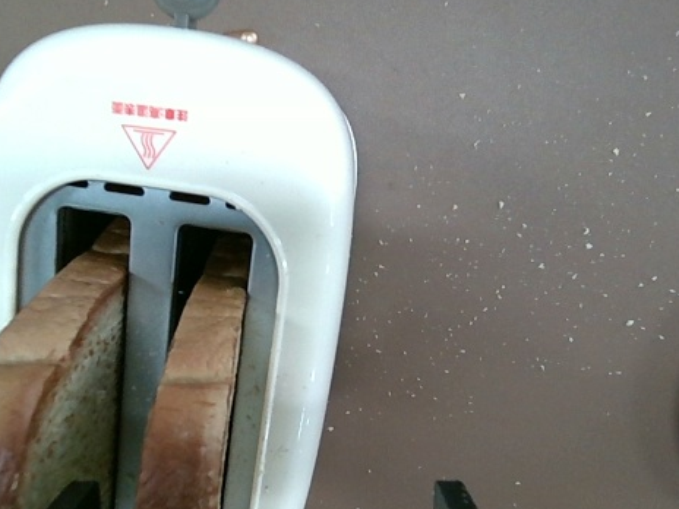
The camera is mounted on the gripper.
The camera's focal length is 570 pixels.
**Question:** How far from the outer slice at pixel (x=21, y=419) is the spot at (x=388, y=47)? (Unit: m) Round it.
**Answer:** 0.27 meters

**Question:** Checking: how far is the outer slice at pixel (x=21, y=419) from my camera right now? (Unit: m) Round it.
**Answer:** 0.12 meters

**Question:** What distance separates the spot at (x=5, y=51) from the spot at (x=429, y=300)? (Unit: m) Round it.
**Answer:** 0.29 meters

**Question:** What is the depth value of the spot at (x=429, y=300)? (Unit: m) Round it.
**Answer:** 0.35 meters

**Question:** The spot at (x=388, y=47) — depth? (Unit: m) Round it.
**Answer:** 0.33 meters

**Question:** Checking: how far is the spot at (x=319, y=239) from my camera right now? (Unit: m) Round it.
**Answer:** 0.18 meters

